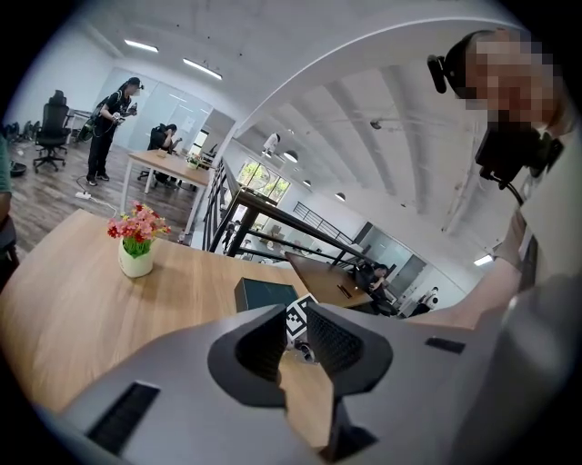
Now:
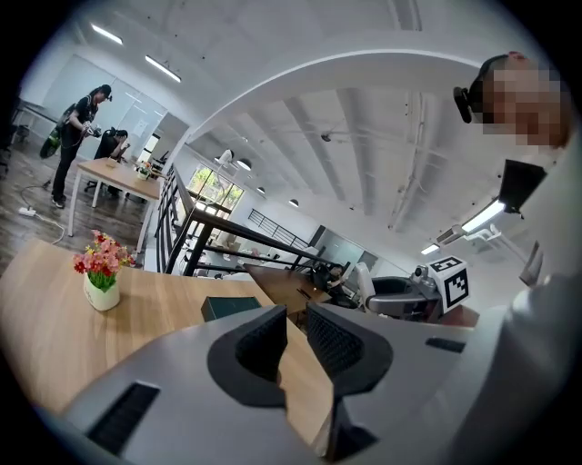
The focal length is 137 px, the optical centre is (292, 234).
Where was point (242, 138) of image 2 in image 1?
[288, 130]
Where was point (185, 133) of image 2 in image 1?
[232, 127]
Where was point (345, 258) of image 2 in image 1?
[390, 260]
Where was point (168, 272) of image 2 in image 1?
[210, 251]
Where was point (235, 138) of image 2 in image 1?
[280, 131]
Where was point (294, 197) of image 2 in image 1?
[340, 191]
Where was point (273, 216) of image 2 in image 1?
[318, 210]
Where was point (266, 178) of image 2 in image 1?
[313, 170]
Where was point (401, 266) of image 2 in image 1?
[450, 276]
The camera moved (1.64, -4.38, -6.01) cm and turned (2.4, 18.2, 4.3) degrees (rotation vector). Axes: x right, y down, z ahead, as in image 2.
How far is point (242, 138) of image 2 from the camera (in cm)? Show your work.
In image 1: (288, 130)
Lens distortion: too large to triangulate
Depth by eye: about 429.2 cm
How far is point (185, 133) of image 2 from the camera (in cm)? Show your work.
In image 1: (232, 127)
Lens distortion: too large to triangulate
Depth by eye: about 307.4 cm
